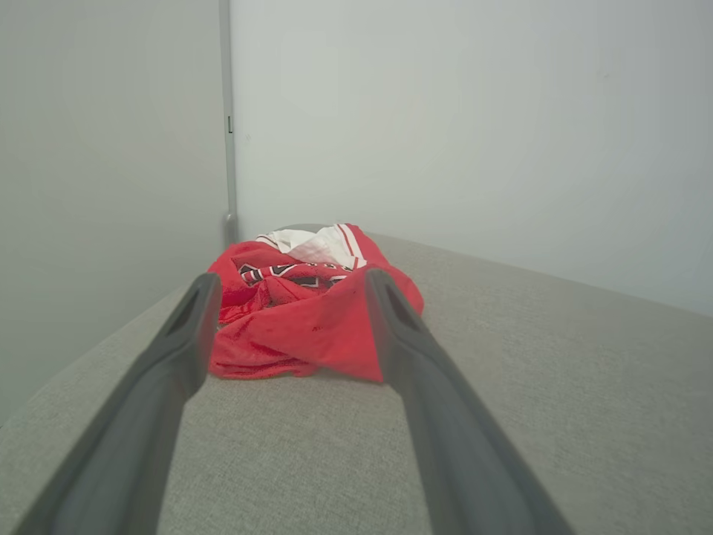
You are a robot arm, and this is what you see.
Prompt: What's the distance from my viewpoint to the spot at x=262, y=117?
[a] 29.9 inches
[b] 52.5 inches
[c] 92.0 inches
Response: a

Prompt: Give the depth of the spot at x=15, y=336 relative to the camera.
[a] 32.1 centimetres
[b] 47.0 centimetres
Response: b

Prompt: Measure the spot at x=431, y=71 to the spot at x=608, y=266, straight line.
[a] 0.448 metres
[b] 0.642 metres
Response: a

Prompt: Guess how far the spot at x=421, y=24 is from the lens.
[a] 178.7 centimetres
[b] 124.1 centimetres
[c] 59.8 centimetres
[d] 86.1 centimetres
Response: c

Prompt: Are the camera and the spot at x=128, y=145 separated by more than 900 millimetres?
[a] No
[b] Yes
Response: a

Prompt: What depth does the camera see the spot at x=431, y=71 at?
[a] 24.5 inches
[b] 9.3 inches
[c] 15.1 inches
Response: a

